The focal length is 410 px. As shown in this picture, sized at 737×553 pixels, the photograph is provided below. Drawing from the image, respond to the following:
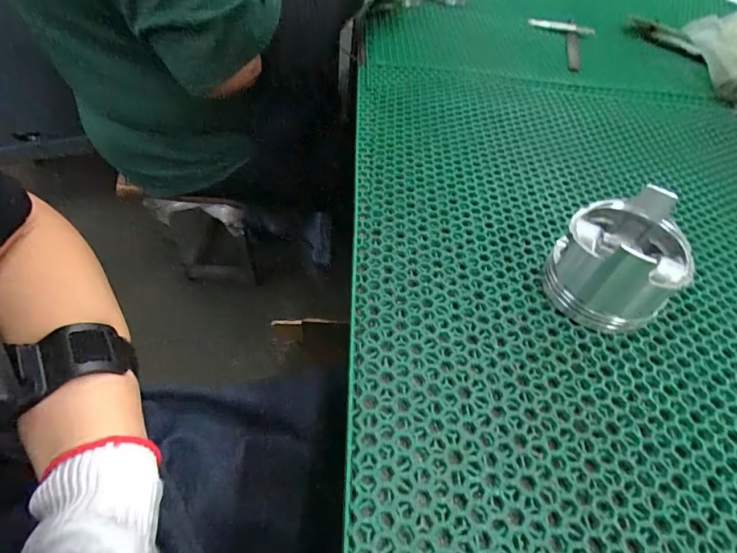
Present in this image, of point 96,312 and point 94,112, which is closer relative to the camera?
point 96,312

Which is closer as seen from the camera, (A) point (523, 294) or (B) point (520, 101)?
(A) point (523, 294)

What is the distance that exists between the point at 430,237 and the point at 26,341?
293 millimetres

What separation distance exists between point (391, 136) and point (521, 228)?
0.592ft

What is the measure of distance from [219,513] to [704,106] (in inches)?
30.50

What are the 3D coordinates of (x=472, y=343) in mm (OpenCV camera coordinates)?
(77, 49, 303)

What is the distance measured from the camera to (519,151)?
1.525ft

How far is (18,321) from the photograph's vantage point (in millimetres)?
240

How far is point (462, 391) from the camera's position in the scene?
0.28 metres

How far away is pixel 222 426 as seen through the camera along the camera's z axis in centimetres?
41.0

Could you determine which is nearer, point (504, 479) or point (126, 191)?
point (504, 479)

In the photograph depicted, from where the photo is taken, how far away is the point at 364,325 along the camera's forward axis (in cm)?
30.3

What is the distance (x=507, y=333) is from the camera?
0.31 meters

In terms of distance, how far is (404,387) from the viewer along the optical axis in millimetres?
275

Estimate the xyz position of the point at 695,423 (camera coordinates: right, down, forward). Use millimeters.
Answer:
(217, 97, 274)

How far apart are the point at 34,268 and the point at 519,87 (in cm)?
57.2

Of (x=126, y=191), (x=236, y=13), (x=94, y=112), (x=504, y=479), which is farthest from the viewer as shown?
(x=126, y=191)

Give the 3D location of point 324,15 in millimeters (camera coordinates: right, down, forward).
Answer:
(-68, -405, 640)

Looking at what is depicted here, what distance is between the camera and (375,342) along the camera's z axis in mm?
293

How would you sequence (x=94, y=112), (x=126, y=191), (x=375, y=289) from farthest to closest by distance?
(x=126, y=191) > (x=94, y=112) > (x=375, y=289)

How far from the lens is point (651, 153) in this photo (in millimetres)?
491

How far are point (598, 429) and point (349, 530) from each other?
0.17 m

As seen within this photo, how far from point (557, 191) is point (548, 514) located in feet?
1.00
